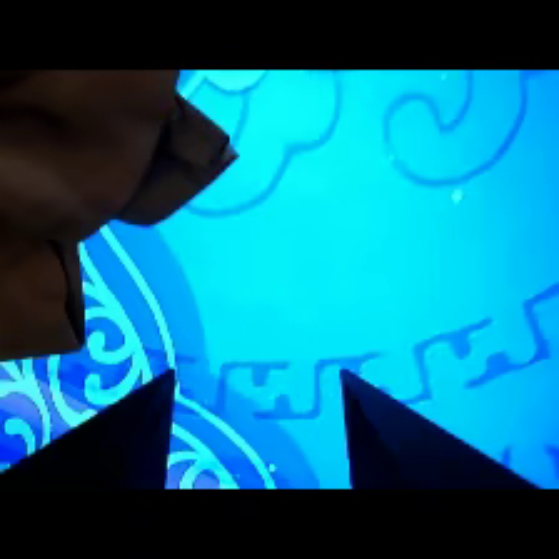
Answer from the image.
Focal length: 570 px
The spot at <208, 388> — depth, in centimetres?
35.2
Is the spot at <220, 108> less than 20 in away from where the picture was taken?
Yep
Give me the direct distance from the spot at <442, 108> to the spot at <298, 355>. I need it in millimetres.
163
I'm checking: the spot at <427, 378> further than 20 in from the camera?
Nope
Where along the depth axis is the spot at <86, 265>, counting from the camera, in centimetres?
35.3
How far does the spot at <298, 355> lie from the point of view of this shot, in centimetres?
34.4
